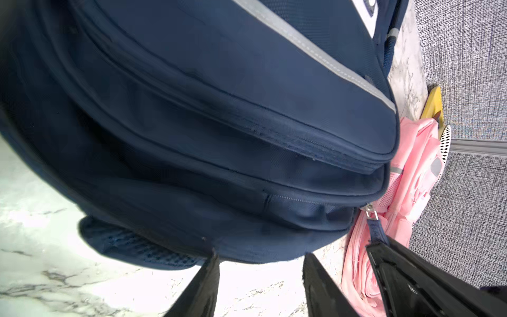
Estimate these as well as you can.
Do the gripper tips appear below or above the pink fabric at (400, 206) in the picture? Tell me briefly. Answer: The gripper tips appear below the pink fabric at (400, 206) in the picture.
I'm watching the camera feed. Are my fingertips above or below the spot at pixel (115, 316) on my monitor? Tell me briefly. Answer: In the camera image, the fingertips are above the spot at pixel (115, 316).
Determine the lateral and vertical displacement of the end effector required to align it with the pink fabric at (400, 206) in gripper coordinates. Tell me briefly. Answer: It's 26.5cm right and 13.1cm down.
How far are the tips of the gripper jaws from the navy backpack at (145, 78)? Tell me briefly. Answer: 9.7cm away.
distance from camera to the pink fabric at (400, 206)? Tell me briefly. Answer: Approximately 32.5cm.
